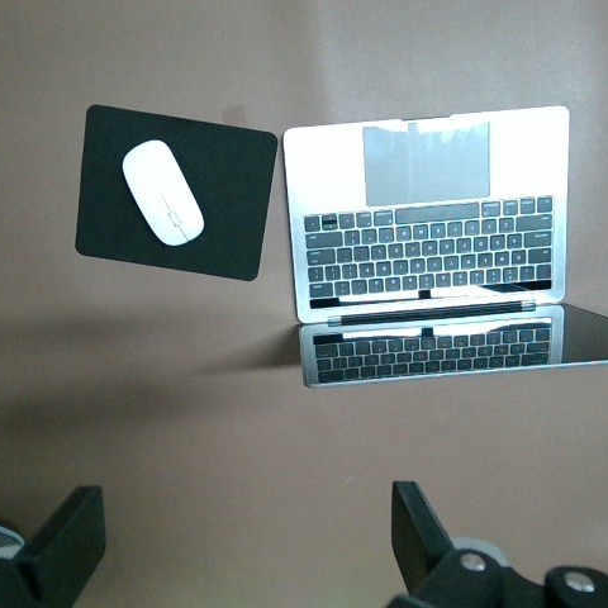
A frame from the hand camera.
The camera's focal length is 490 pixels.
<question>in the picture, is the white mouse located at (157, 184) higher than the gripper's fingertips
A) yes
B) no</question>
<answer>A</answer>
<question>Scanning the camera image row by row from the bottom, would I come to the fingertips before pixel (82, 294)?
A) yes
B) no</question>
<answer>A</answer>
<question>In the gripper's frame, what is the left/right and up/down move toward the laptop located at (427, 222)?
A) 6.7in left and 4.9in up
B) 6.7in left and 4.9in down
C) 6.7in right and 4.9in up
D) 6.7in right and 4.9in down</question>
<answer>C</answer>
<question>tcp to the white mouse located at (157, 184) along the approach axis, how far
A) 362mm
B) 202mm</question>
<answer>A</answer>
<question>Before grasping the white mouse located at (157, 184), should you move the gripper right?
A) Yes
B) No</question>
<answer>B</answer>
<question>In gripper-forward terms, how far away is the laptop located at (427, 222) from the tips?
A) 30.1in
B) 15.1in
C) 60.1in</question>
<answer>B</answer>
